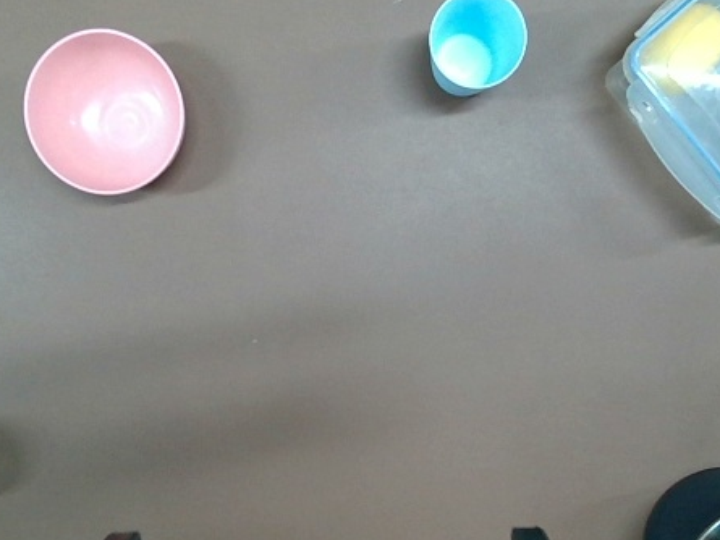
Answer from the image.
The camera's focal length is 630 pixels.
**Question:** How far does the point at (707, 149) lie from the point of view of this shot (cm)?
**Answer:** 51.6 centimeters

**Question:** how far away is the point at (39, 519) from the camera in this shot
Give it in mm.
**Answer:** 619 millimeters

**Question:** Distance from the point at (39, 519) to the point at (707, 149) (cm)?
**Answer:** 71.3 centimeters

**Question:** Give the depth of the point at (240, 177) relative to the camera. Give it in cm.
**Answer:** 58.8 centimeters

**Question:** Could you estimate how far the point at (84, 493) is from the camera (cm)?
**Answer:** 61.5 centimeters

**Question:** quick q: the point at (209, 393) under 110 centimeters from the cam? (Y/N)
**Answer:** Y

